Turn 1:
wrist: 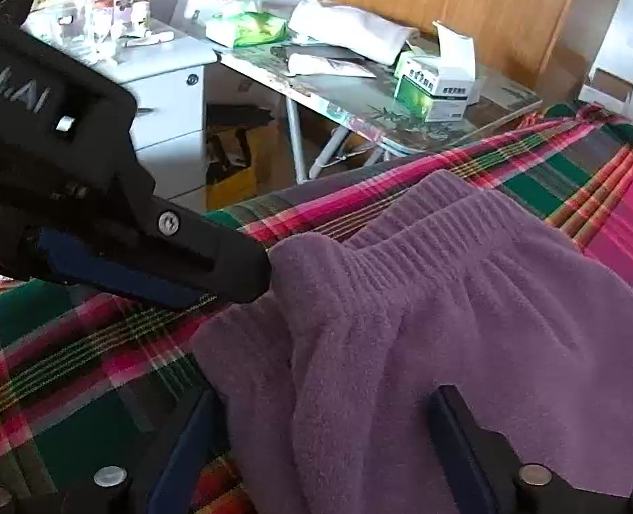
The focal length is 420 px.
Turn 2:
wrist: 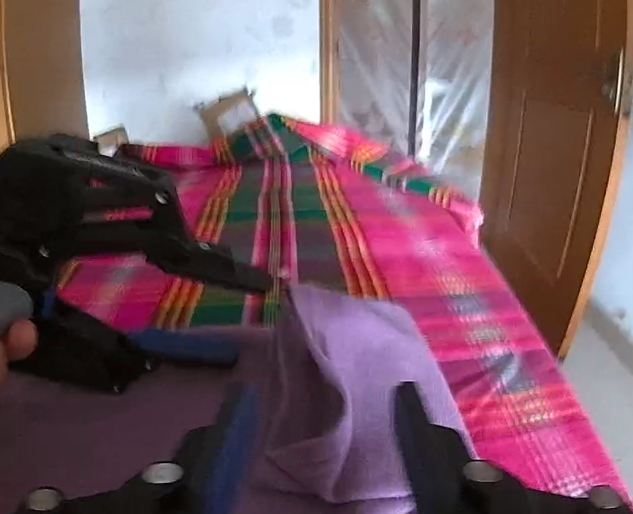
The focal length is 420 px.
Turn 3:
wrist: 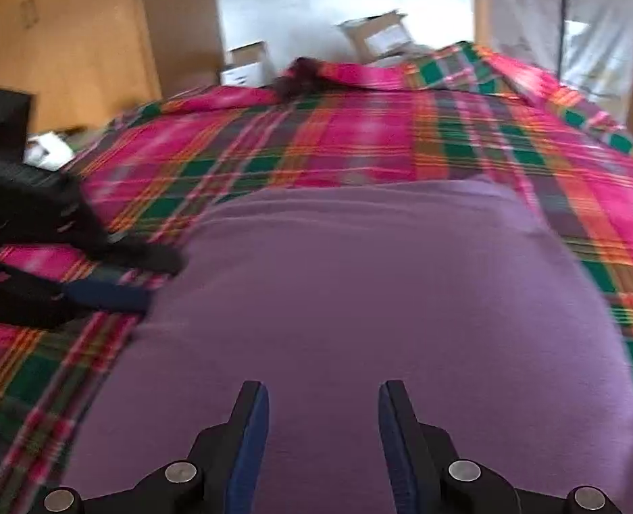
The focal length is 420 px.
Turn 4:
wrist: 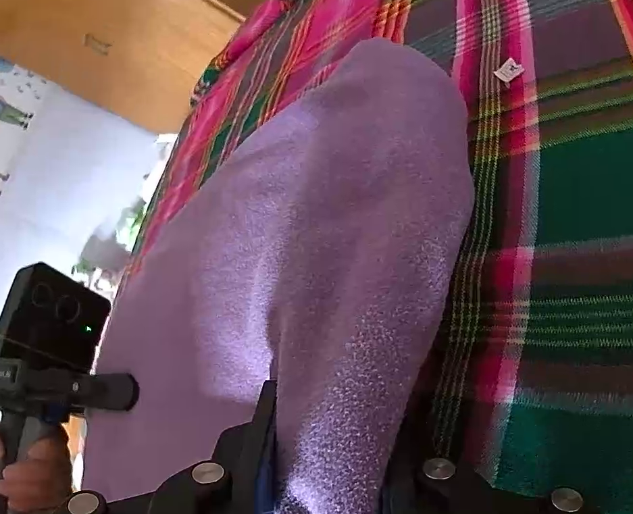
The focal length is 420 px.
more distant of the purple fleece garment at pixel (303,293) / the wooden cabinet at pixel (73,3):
the wooden cabinet
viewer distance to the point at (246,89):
42.7 centimetres
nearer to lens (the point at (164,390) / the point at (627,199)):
the point at (627,199)
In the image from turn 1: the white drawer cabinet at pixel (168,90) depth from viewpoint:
66.6 centimetres
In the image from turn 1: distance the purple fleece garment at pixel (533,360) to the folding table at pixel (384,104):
54.9 centimetres
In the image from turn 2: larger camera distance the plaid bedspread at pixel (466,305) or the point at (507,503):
the plaid bedspread at pixel (466,305)
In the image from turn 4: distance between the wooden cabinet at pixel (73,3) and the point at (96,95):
50.4 centimetres
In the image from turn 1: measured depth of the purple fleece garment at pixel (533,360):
12.5 centimetres
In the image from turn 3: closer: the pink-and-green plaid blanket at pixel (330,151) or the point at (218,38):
the pink-and-green plaid blanket at pixel (330,151)
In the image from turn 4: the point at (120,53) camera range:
118.0 centimetres
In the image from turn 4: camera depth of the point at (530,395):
8.6 centimetres
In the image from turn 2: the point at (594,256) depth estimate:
102.3 centimetres
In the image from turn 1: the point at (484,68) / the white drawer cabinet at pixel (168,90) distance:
72.6 centimetres
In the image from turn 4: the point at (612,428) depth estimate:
6.7 centimetres
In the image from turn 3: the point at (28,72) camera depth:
104.5 centimetres
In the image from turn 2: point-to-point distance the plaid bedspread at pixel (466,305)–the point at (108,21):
167.8 centimetres
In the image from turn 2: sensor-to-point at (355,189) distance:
53.9 centimetres
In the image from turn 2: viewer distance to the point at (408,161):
60.6 centimetres
